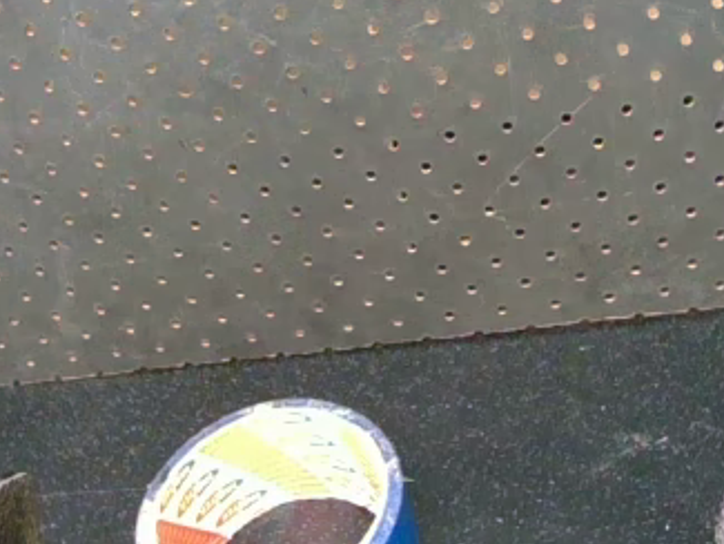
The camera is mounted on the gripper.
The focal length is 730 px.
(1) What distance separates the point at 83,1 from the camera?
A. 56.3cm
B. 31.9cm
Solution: B. 31.9cm
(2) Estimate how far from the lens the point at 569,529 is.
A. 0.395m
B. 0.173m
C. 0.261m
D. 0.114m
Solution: C. 0.261m
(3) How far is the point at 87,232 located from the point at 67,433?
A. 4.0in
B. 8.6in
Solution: A. 4.0in
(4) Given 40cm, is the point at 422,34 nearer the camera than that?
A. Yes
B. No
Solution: A. Yes
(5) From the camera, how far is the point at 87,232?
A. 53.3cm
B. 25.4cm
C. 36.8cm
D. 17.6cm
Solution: C. 36.8cm
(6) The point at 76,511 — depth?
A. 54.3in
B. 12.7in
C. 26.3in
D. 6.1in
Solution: B. 12.7in
